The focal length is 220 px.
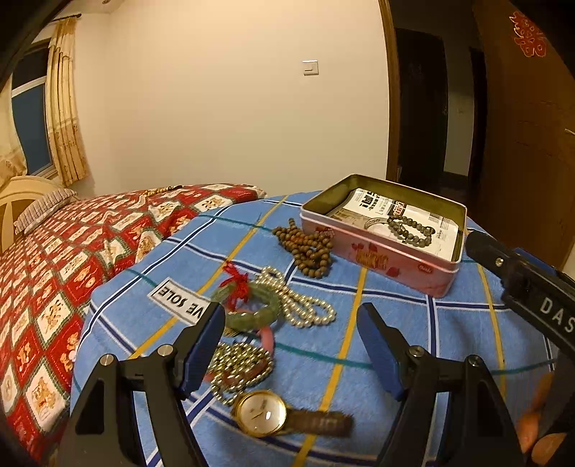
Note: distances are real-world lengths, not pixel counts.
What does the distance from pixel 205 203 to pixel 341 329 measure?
0.388 m

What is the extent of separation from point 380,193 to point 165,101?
168.0 cm

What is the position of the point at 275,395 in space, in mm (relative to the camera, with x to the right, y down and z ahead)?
(-9, 96, 121)

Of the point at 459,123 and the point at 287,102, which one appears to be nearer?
the point at 287,102

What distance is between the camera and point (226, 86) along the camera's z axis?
1.073m

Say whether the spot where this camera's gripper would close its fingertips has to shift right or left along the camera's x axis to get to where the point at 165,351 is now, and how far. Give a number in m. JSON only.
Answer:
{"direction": "left", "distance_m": 0.048}

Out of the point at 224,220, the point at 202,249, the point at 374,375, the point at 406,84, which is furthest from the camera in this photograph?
the point at 406,84

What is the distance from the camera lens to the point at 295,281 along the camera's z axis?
0.228m

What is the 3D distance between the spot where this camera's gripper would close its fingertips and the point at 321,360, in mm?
61

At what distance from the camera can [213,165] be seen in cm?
142.6

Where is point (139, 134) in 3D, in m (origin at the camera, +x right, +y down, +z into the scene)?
(-1.271, -0.962, 1.371)

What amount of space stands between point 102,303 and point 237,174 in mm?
1385

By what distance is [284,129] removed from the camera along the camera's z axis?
3.881 ft

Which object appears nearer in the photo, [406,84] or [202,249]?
[202,249]

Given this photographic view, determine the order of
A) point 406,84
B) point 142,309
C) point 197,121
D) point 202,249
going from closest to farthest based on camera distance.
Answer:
point 142,309, point 202,249, point 197,121, point 406,84

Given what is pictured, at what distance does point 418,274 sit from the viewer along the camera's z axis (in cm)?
19.0

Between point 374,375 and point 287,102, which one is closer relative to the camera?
point 374,375

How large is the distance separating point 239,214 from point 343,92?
1.089 metres

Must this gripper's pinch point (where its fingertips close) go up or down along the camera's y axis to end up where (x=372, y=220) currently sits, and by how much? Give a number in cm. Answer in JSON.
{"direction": "up", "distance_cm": 7.4}

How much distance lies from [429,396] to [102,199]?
1.150m

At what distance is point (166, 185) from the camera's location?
5.321 ft

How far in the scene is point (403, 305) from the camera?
185 millimetres

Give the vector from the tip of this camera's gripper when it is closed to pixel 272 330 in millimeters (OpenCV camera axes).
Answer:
(-14, 36, 49)

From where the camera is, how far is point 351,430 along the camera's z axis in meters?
0.102

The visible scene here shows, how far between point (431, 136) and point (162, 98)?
113.26 inches

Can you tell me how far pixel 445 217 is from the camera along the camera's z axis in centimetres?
26.9

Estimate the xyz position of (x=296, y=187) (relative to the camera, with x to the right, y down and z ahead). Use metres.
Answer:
(0.045, -0.388, 1.391)
